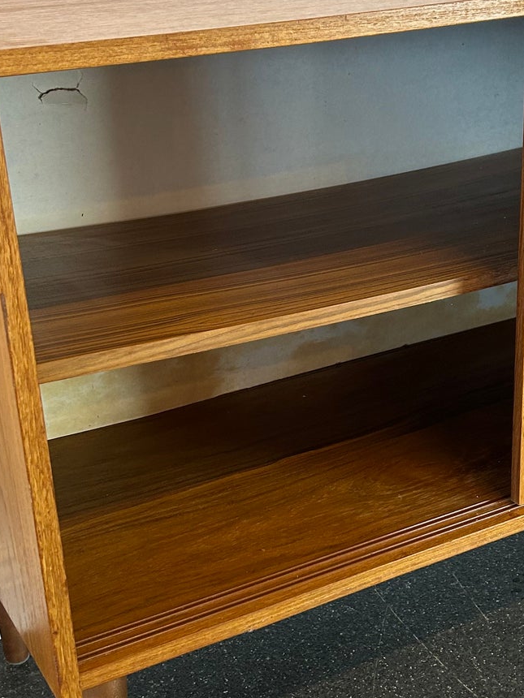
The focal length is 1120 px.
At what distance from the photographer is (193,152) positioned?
121 cm

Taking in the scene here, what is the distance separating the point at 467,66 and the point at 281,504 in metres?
0.63

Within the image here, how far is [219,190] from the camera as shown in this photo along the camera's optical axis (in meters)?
1.24

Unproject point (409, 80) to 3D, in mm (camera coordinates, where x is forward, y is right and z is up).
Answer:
(1320, 176, 319)

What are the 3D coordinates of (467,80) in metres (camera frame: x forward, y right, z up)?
(1.36, 0.25, 0.33)

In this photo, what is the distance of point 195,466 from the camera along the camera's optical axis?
3.69 feet

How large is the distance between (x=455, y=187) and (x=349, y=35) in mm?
515

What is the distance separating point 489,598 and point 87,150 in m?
0.66

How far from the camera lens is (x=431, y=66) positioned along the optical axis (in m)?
1.33

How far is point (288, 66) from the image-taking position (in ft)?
4.06

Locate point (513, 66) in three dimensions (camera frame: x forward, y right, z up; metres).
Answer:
(1.40, 0.32, 0.36)

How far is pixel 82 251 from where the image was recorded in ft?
3.58

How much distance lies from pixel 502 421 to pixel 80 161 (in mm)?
512

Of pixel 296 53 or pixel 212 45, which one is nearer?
pixel 212 45

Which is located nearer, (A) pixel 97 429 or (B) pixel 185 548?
(B) pixel 185 548

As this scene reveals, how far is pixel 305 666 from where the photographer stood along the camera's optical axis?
3.83 feet

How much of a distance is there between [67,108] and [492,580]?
710 millimetres

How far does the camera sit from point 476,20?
81 cm

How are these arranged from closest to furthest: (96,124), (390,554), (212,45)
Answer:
(212,45) < (390,554) < (96,124)

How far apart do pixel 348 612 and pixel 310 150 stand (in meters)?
0.53

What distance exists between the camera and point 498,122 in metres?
1.41

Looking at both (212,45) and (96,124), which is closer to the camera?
(212,45)

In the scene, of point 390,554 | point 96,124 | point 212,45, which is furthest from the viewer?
point 96,124
